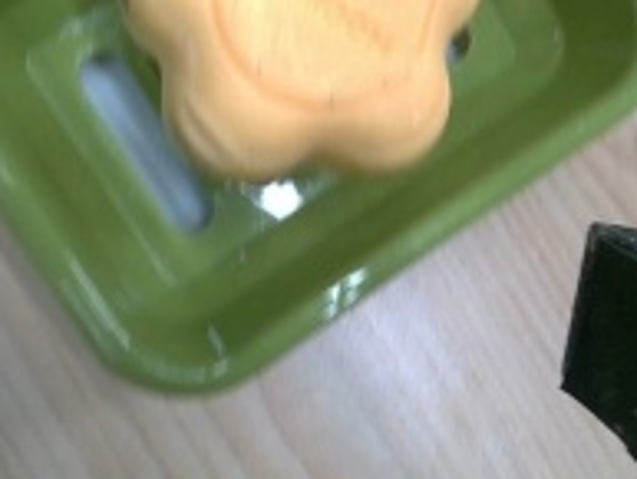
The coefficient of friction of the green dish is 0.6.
Give the depth of the green dish located at <14, 170> relative to the camera. A rough figure will do. -> 0.11 m
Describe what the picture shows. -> A yellow-orange flower-shaped bar of soap sits in a glossy green dish on a light wood-grain surface, with a black object at the right edge.
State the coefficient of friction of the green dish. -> The green dish's coefficient of friction is 0.6.
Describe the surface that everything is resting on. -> It is a light wooden surface with visible grain.
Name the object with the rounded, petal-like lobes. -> A bar of soap, yellow-orange.
